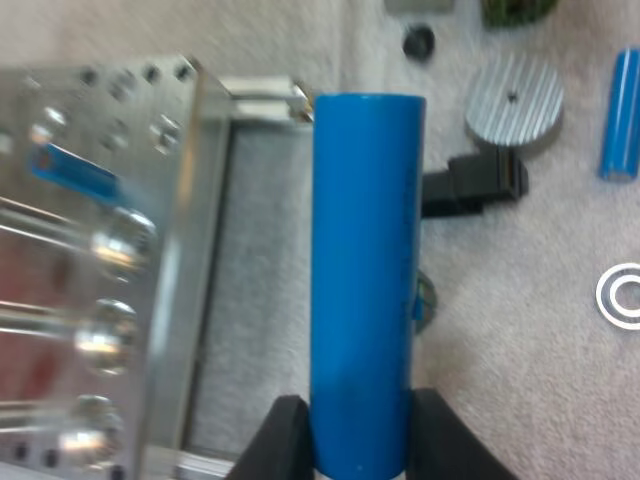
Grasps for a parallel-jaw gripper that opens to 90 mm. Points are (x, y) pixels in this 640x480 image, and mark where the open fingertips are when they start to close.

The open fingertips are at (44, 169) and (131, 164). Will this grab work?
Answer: Yes

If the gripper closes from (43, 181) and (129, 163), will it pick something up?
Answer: Yes

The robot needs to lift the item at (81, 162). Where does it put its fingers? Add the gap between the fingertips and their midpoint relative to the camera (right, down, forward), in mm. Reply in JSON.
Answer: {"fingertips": [[72, 211], [101, 142]], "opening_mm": 40, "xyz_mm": [-132, -40, 330]}

